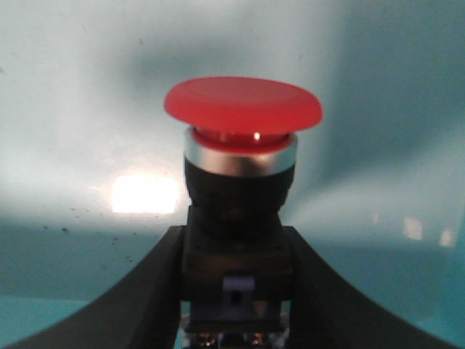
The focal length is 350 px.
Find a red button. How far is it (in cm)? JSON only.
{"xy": [233, 110], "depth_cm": 8.5}
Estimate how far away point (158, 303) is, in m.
0.075
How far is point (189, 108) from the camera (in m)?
0.088
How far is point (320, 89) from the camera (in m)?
0.136
